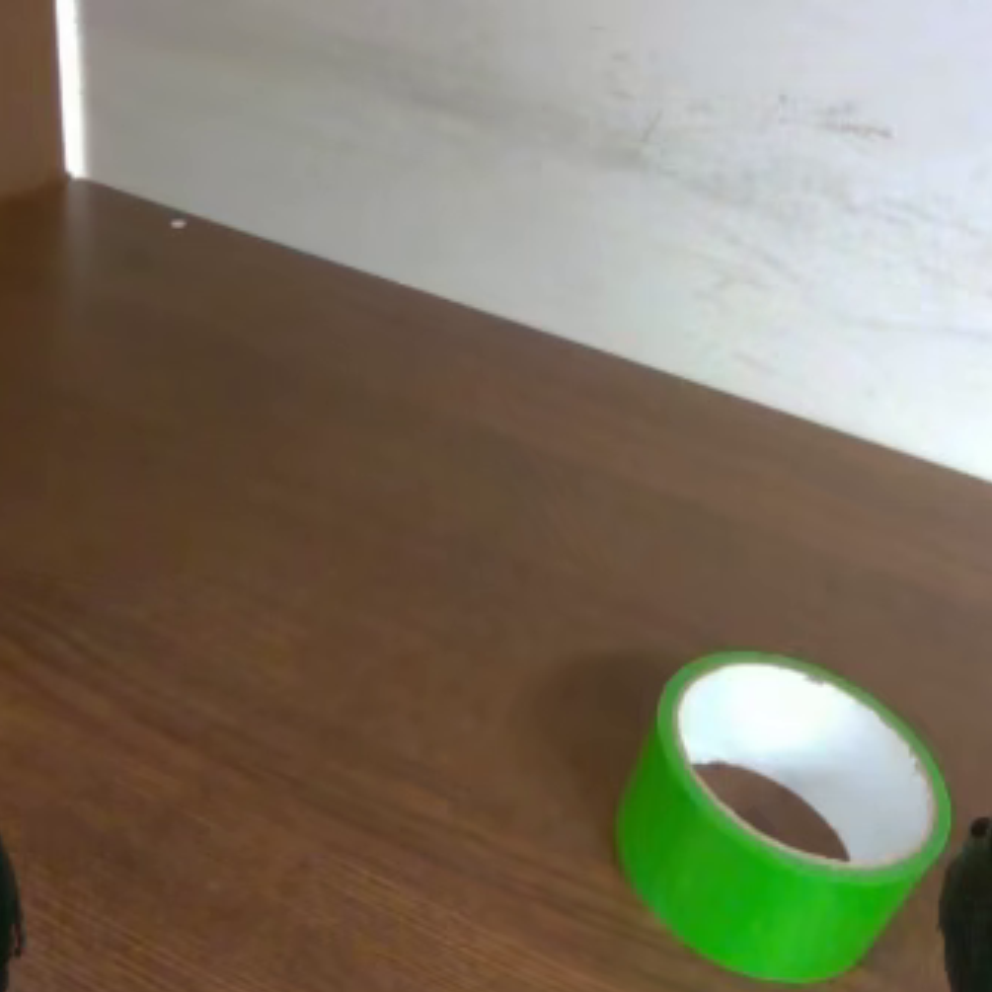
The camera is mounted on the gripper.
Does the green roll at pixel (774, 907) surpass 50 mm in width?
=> yes
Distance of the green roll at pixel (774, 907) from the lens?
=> The camera is 26.2 cm from the green roll at pixel (774, 907).
